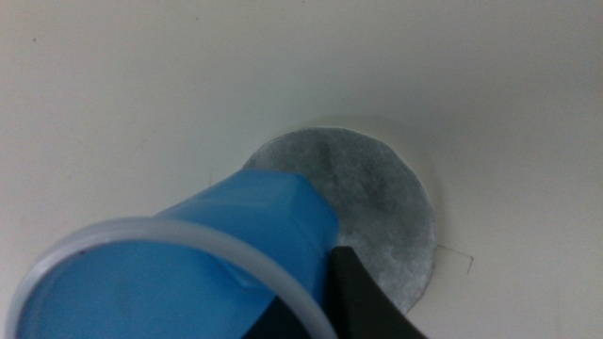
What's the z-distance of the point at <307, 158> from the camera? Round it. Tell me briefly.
Around 17 centimeters.
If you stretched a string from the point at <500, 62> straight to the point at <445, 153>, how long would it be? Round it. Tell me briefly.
Close to 4 centimeters.
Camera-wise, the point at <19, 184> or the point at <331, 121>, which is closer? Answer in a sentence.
The closer one is the point at <331, 121>.
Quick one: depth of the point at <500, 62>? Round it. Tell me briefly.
About 16 centimeters.
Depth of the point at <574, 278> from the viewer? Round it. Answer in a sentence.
It's about 16 centimeters away.
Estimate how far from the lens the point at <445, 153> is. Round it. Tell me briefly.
Looks like 17 centimeters.
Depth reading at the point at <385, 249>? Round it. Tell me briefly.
Around 17 centimeters.
